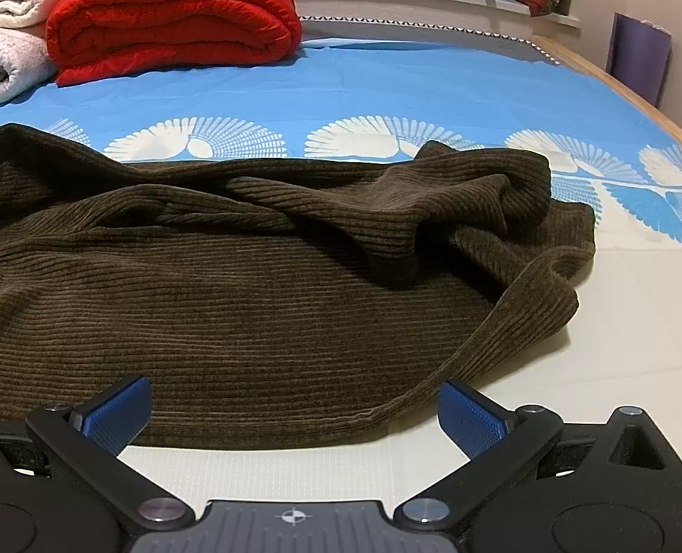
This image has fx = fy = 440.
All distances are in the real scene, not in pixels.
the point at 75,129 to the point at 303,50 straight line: 57.4 cm
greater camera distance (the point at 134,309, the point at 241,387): the point at 134,309
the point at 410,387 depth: 31.2 cm
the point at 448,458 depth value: 27.3 cm
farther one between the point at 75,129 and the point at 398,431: the point at 75,129
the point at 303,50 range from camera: 97.1 cm
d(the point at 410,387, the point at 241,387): 12.0 cm
